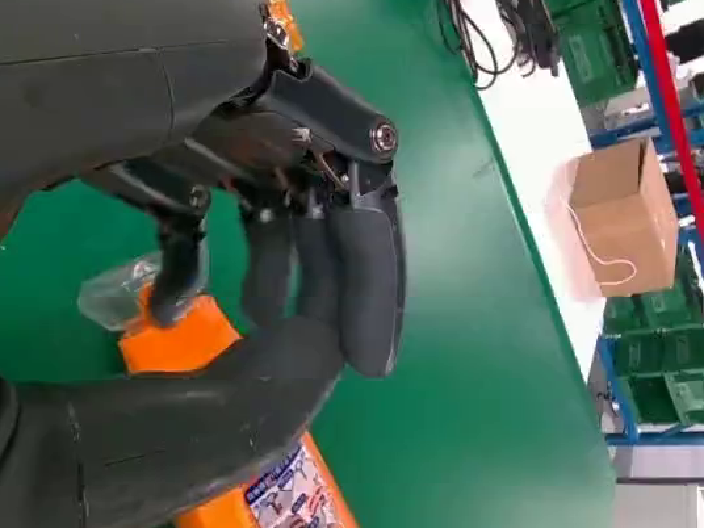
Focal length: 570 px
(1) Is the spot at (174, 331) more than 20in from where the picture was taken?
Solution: no
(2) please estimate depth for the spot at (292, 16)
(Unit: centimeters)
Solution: around 45.4cm
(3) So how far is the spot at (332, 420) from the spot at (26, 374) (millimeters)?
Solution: around 208mm
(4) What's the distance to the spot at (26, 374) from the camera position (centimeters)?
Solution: around 24.9cm
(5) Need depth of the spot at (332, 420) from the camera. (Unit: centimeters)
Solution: around 39.8cm
